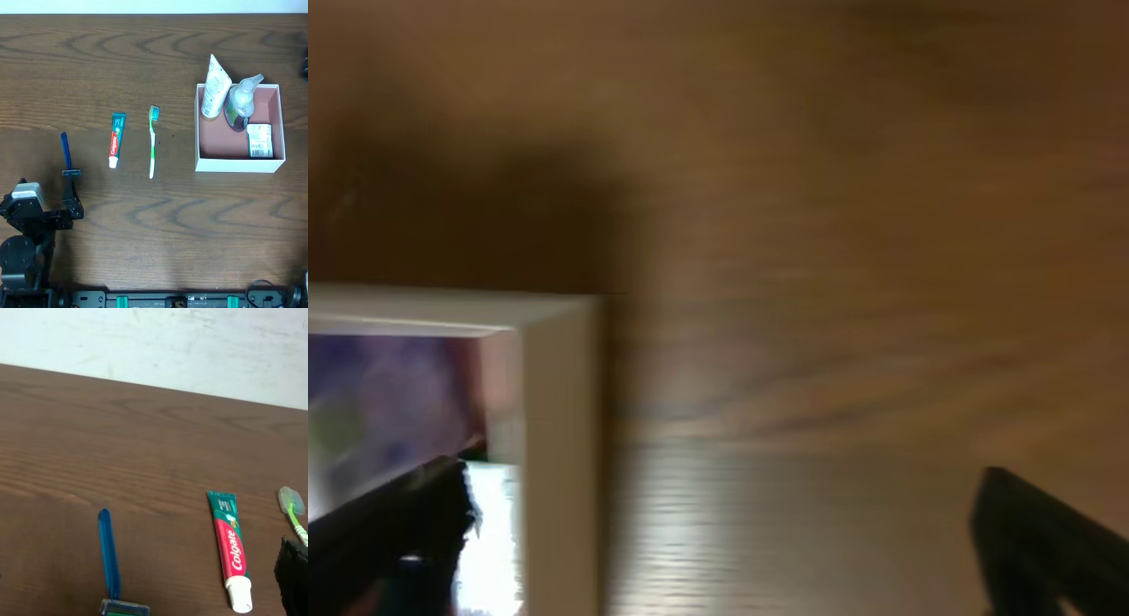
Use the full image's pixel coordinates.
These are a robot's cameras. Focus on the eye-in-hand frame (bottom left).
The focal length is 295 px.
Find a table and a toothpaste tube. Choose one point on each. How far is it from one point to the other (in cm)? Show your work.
Table: pixel (21, 453), depth ≈ 37.5 cm
Toothpaste tube: pixel (230, 549), depth ≈ 28.1 cm
Offset across the image ≈ 25.4 cm
Depth offset = 37.5 - 28.1 = 9.4 cm
Total distance = sqrt(offset across the image^2 + depth offset^2) = sqrt(25.4^2 + 9.4^2) = 27.1 cm
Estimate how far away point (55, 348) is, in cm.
56.2
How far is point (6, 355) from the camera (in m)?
0.577
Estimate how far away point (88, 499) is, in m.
0.327
